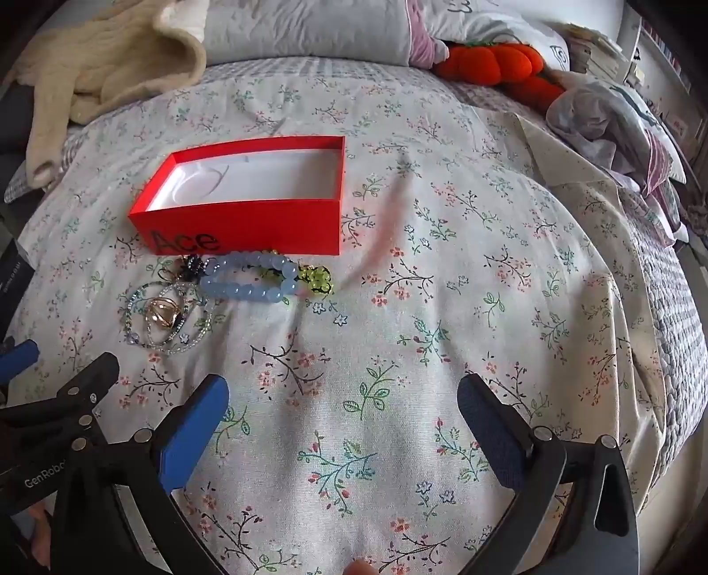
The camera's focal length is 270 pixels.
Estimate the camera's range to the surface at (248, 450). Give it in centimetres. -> 13.4
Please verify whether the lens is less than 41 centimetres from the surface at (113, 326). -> yes
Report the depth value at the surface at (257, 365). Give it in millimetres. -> 164
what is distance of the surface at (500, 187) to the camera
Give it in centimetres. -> 28.3
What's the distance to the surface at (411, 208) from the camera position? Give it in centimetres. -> 24.4
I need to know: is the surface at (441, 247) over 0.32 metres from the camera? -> no
